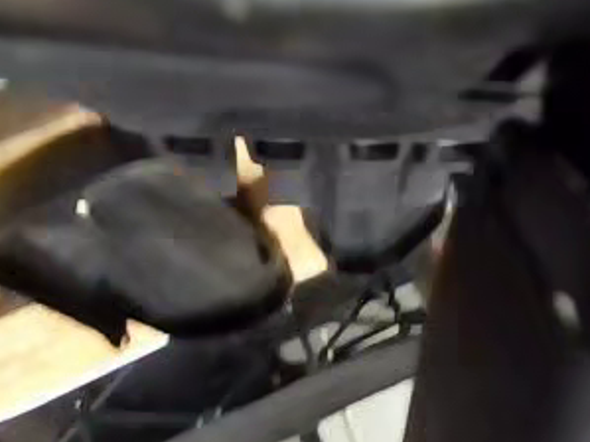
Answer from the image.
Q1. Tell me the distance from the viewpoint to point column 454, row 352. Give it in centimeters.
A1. 6.3

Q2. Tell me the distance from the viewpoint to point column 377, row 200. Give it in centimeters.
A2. 9.7

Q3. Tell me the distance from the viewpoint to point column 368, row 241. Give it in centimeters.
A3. 10.7

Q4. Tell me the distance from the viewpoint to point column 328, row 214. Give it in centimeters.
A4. 10.4

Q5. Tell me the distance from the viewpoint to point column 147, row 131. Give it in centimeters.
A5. 7.9

